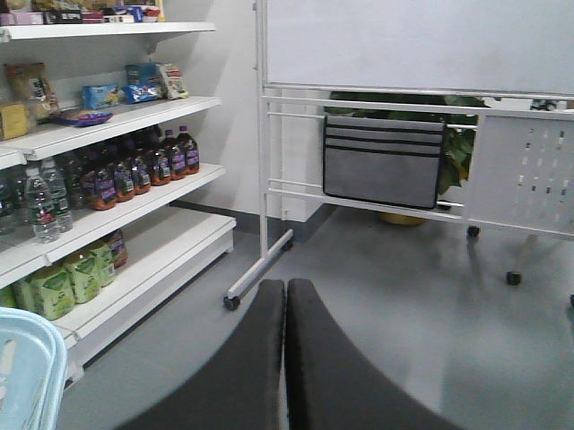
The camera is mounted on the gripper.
From the gripper's perspective, how far above or below its aim is the basket @ (32, 347) (mm)?
184 mm down.
From the jaws, how far left or right is the basket @ (32, 347) (mm)?
215 mm left.
how far is the basket @ (32, 347) in front of gripper along the direction its pointing
Answer in mm.
214 mm.
